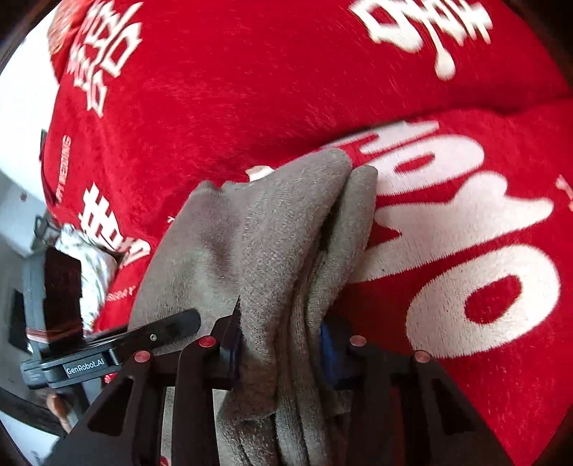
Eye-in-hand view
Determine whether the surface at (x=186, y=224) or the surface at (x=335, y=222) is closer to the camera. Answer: surface at (x=335, y=222)
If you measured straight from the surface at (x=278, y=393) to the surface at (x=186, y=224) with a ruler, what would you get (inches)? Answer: 6.7
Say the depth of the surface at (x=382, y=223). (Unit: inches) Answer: 6.2
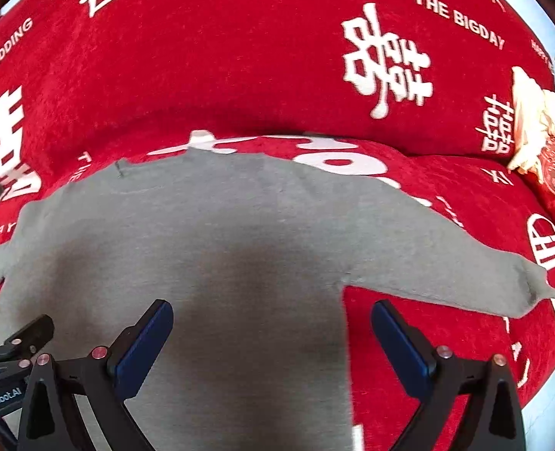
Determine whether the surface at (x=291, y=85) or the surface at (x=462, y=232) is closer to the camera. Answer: surface at (x=462, y=232)
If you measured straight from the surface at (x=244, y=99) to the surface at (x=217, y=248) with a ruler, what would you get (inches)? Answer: 8.8
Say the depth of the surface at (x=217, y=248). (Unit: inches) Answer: 7.8
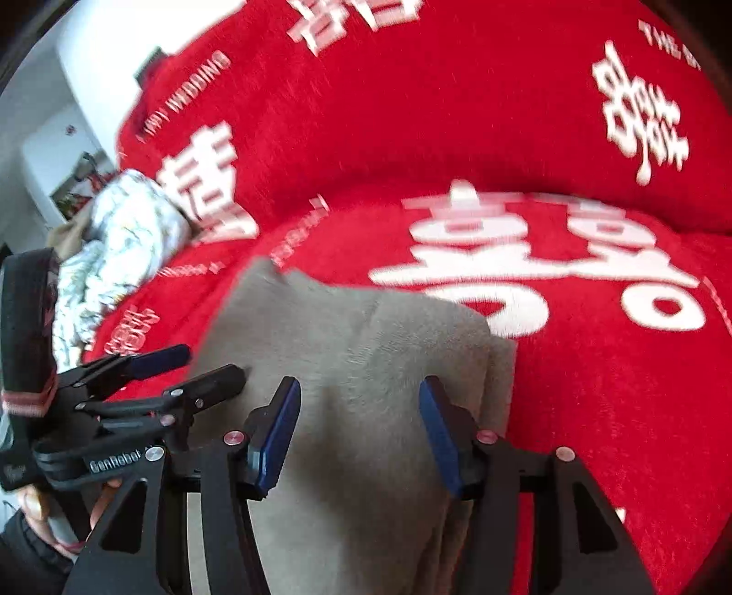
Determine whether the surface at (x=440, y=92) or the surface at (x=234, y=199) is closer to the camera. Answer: surface at (x=440, y=92)
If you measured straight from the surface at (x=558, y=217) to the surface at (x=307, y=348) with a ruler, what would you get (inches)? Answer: 12.9
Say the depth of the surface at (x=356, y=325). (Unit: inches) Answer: 7.0
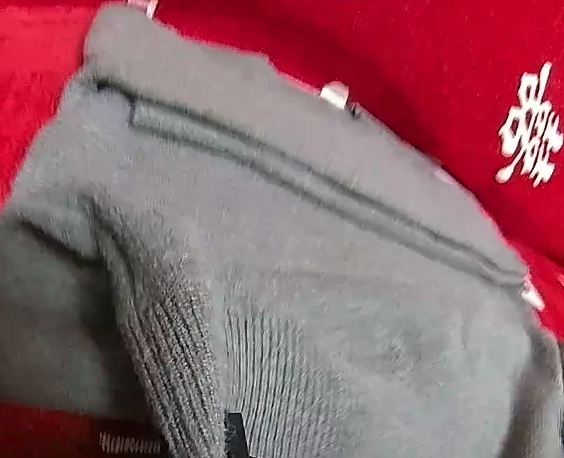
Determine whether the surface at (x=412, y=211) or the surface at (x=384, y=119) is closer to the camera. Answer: surface at (x=412, y=211)
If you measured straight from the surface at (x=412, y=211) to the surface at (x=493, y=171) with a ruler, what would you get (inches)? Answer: 15.7
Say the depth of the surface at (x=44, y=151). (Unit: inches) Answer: 6.3
